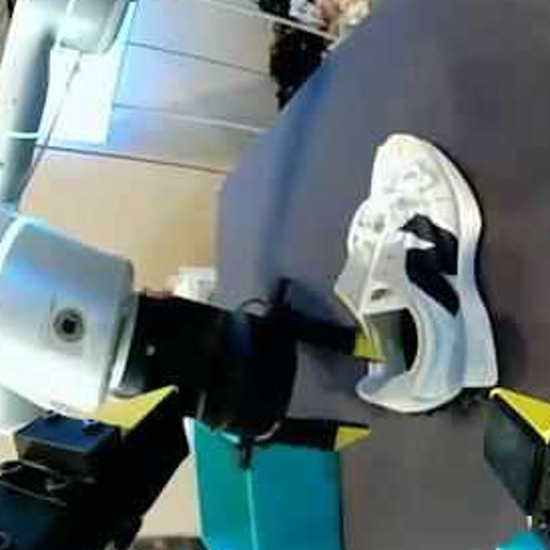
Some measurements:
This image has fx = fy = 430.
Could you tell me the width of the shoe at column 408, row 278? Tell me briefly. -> Best guess: 132 millimeters.
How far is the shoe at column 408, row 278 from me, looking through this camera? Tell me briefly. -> Looks like 358 millimeters.
